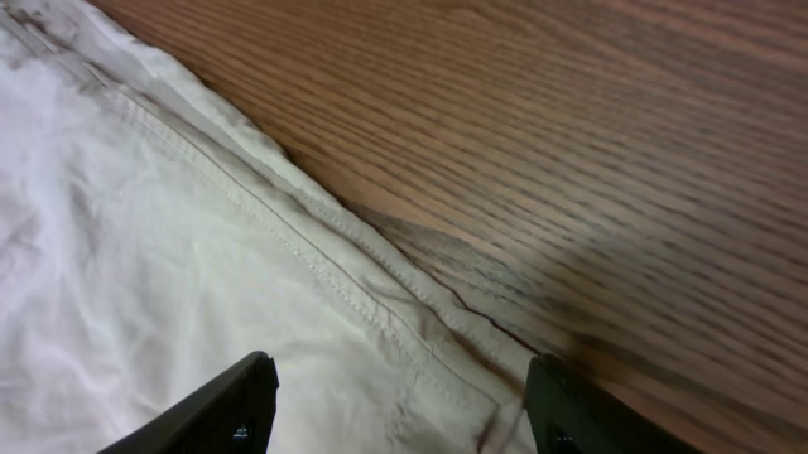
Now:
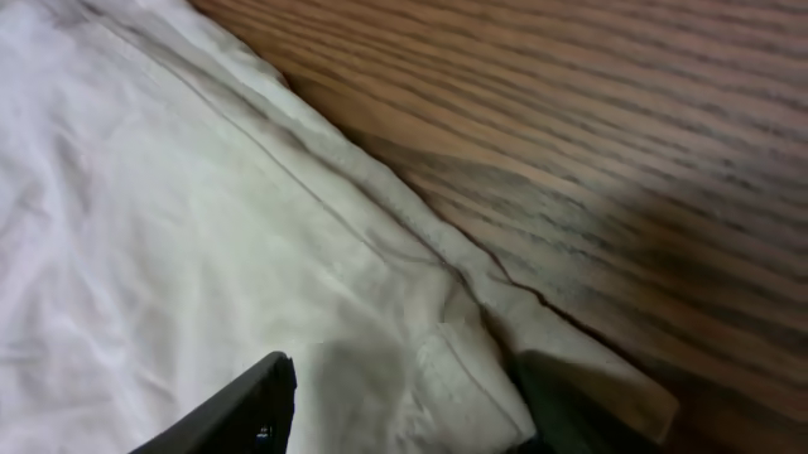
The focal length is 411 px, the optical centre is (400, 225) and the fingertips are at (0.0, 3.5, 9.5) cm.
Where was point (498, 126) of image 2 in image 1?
[447, 203]
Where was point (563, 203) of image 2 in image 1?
[492, 262]
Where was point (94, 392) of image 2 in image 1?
[79, 418]
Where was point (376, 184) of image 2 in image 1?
[365, 241]
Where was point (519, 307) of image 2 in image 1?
[477, 328]
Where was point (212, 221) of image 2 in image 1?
[214, 263]
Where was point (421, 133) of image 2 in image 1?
[390, 203]
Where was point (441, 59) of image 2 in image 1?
[407, 149]
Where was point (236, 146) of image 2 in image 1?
[247, 207]
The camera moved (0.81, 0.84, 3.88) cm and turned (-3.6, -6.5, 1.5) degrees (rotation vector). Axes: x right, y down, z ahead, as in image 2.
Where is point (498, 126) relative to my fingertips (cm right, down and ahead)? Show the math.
In image 1: (447, 203)
Lens distortion: small
Without the rotation = (447, 203) rotated by (3.6, 6.5, -1.5) degrees = (495, 174)
Disparity in y = 174 − 126 = 48 px
Pixels from centre = 174 − 225 = -51 px
Depth = (focal length × move down − pixels from centre × move ahead) ÷ disparity = (411 × 0.84 − (-51) × 3.88) ÷ 48 = (345.24 − (-197.88)) ÷ 48 = 543.12 ÷ 48 = 11.3 cm
Right of the camera = (x − centre x) × depth ÷ focal length = (498 − 400) × 11.3 ÷ 411 = 2.7 cm
Down from the camera = (y − centre y) × depth ÷ focal length = (126 − 225) × 11.3 ÷ 411 = -2.7 cm
Offset = (right, down, depth) − fingertips = (2.7, -2.7, 11.3) − (0.0, 3.5, 9.5) = (2.7, -6.2, 1.8) cm
Between the fingers? no
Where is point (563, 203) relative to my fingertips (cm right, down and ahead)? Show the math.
In image 1: (492, 262)
Lens distortion: small
Without the rotation = (492, 262) rotated by (3.6, 6.5, -1.5) degrees = (543, 234)
Disparity in y = 234 − 203 = 31 px
Pixels from centre = 234 − 225 = 9 px
Depth = (focal length × move down − pixels from centre × move ahead) ÷ disparity = (411 × 0.84 − 9 × 3.88) ÷ 31 = (345.24 − 34.92) ÷ 31 = 310.32 ÷ 31 = 10.0 cm
Right of the camera = (x − centre x) × depth ÷ focal length = (563 − 400) × 10.0 ÷ 411 = 4.0 cm
Down from the camera = (y − centre y) × depth ÷ focal length = (203 − 225) × 10.0 ÷ 411 = -0.5 cm
Offset = (right, down, depth) − fingertips = (4.0, -0.5, 10.0) − (0.0, 3.5, 9.5) = (4.0, -4.0, 0.5) cm
Between the fingers? no
